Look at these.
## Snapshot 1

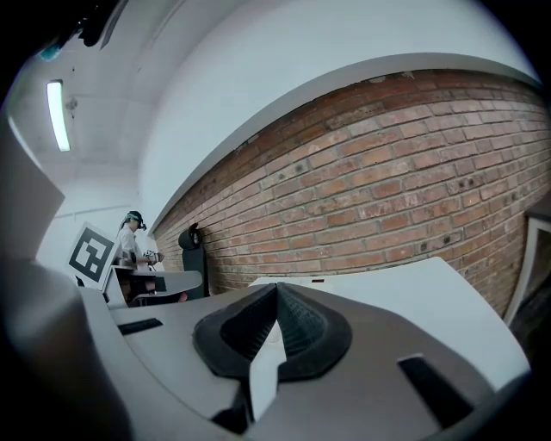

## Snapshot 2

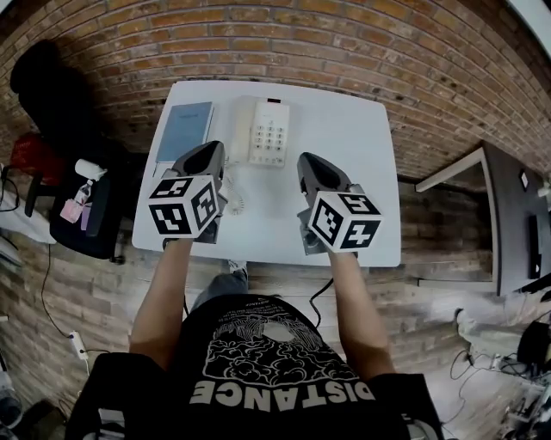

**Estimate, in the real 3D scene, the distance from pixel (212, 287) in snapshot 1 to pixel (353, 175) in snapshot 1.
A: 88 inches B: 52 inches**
B

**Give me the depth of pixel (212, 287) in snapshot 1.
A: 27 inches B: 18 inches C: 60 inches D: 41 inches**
D

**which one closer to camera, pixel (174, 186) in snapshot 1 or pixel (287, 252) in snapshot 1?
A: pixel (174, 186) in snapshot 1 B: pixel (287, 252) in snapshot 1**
B

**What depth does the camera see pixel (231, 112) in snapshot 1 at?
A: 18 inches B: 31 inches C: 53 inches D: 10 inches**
A

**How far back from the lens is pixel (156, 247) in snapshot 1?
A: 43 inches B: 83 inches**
B

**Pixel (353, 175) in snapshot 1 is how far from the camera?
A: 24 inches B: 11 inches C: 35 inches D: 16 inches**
D

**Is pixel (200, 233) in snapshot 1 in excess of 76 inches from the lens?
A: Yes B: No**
B

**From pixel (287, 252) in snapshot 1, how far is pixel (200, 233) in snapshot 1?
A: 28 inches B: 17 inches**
A

